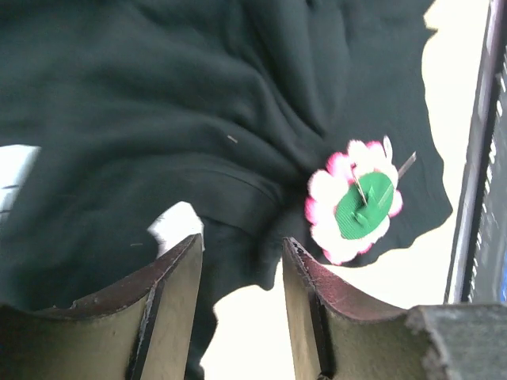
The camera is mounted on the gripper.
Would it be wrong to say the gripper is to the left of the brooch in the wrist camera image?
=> no
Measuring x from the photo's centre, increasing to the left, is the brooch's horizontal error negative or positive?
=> negative
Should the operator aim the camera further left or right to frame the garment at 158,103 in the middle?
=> left
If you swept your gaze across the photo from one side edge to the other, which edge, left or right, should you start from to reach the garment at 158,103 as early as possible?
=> left
